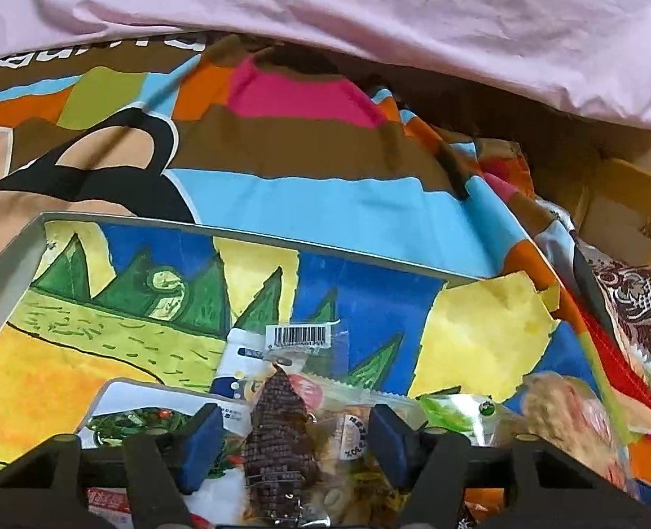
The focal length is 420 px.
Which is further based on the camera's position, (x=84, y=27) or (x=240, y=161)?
(x=84, y=27)

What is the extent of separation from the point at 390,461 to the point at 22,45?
1.893 feet

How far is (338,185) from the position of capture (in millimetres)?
328

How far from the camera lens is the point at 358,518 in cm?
13.3

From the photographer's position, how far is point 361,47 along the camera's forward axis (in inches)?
16.31

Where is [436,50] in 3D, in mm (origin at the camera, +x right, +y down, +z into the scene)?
(124, -237, 406)

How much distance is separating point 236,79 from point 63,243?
21.4 cm

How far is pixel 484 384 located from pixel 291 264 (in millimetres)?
144

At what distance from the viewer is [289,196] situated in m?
0.310

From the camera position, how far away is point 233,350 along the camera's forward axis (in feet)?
0.706

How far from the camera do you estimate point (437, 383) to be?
237 millimetres

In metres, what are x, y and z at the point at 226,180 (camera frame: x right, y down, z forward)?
(-0.073, -0.063, 0.302)

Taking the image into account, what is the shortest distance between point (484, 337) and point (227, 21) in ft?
1.294

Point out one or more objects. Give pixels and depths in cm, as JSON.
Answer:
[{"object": "dark strip pack", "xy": [277, 445], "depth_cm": 15.2}, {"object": "bright cloth", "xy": [322, 196], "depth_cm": 31.8}]

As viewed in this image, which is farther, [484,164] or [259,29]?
[484,164]

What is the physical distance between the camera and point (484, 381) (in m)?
0.241

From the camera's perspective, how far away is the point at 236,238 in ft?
0.851

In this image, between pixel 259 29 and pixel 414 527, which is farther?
pixel 259 29
